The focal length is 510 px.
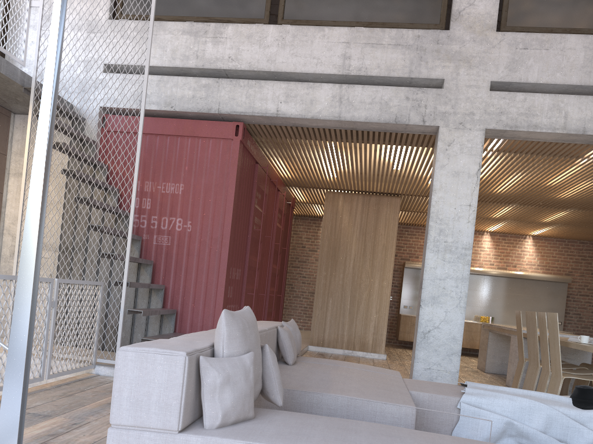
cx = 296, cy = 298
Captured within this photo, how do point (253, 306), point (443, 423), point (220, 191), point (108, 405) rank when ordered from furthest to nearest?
point (253, 306), point (220, 191), point (108, 405), point (443, 423)

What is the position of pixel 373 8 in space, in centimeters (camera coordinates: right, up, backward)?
(94, 356, -622)

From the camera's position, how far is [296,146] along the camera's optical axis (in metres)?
7.47

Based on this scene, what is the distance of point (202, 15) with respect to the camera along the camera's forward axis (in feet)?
21.4

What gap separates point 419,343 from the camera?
237 inches

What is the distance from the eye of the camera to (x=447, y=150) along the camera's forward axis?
5.99m

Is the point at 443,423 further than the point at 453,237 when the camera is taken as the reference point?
No

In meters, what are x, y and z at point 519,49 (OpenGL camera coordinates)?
(2.58, 2.89, -5.89)

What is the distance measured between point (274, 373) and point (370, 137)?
475cm

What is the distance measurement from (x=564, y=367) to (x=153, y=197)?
5.58 meters

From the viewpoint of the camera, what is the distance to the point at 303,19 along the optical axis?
6.31 metres

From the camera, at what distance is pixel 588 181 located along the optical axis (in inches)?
303

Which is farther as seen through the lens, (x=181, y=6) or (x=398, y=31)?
(x=181, y=6)

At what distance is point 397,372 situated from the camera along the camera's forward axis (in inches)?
194

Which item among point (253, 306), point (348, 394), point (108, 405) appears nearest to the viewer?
point (348, 394)

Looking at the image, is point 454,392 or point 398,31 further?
point 398,31

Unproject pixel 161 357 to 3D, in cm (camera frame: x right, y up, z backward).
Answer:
(-59, -26, -223)

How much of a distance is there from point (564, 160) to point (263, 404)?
18.6 ft

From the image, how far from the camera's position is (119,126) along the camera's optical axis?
6.66 m

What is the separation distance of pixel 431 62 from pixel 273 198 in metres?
3.73

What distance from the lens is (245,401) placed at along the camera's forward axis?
2.45 metres

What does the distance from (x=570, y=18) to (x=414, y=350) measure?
14.0ft

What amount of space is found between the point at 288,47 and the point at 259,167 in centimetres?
179
